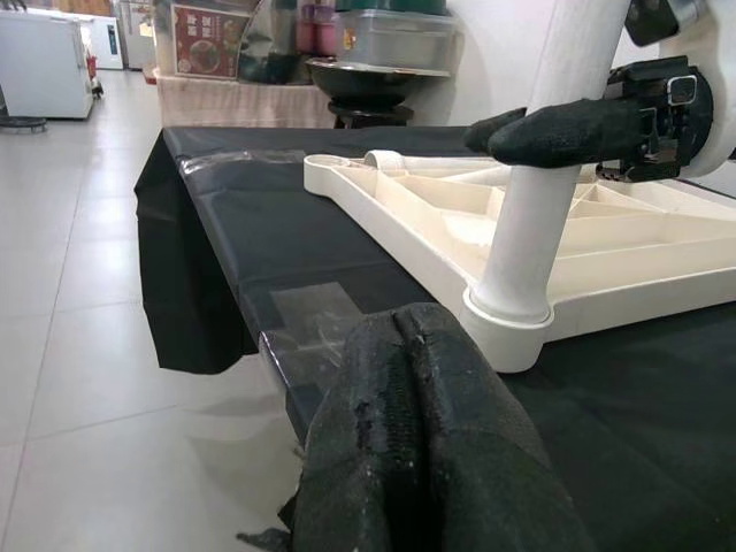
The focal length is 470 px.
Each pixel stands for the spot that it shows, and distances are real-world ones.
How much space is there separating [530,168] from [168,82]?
1376 millimetres

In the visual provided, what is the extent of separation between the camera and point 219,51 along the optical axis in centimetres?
137.4

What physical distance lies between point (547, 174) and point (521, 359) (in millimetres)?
109

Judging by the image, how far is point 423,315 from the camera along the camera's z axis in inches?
3.54

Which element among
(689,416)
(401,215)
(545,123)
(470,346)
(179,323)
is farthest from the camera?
(179,323)

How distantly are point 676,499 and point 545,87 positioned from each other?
204mm

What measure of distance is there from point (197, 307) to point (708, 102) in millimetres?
868

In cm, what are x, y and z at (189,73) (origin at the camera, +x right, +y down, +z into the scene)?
(-55.1, -59.2, 137.2)

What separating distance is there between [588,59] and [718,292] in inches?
11.00

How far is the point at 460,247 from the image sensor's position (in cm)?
36.2

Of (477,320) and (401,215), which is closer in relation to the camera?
(477,320)

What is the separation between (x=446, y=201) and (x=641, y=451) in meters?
0.344

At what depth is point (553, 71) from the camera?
0.218 m

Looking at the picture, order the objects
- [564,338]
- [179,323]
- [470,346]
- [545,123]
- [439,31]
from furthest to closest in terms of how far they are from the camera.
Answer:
[439,31], [179,323], [564,338], [545,123], [470,346]

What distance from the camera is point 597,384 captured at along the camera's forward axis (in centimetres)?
28.7

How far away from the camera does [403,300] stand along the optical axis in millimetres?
354

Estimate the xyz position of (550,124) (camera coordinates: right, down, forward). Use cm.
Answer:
(7.9, -6.8, 21.3)

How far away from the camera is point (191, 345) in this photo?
95.5cm

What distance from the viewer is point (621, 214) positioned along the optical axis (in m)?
0.524

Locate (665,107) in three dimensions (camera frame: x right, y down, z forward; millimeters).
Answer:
(133, -77, 217)

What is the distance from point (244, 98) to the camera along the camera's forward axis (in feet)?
4.700

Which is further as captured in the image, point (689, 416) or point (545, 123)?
point (689, 416)
